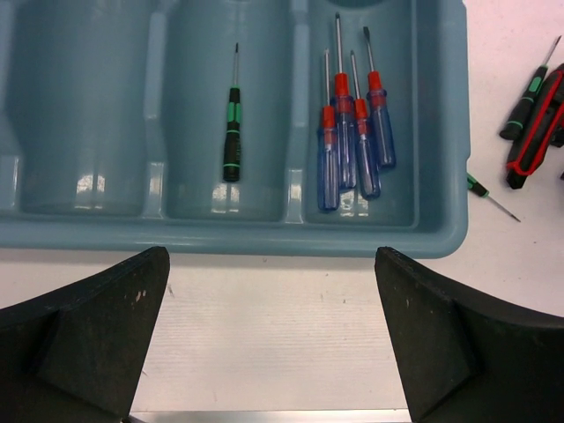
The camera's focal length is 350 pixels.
**After the wrist spins the camera half a turn around its viewing axis, where would the black-and-green-handled screwdriver at pixel [232, 150] be relative to the thin green-handled screwdriver at pixel [474, 185]: right or left?**
Right

**Does nudging the black-and-green-handled screwdriver at pixel [232, 150] on its left side, as the camera sees it, move it farther or closer, relative to the thin green-handled screwdriver at pixel [474, 185]?**
Closer

**To centre the teal-blue plastic tray at pixel [115, 85] in a zoomed-in view, which direction should the view window pan, right or left?**
Left

**If the image were mirrored left to right before planning, on which side, right or left, would the teal-blue plastic tray at pixel [115, 85] appear?**
Right

